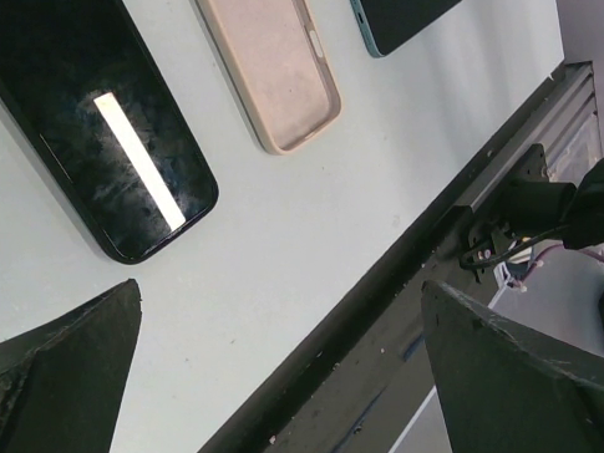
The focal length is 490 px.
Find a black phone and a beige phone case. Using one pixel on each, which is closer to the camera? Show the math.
Black phone: pixel (40, 19), depth ≈ 22.2 cm
Beige phone case: pixel (250, 4), depth ≈ 30.6 cm
Comparison: 22.2 < 30.6
Closer to the camera: black phone
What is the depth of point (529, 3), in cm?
55.9
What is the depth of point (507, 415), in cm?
9.2
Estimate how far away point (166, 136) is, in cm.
26.7
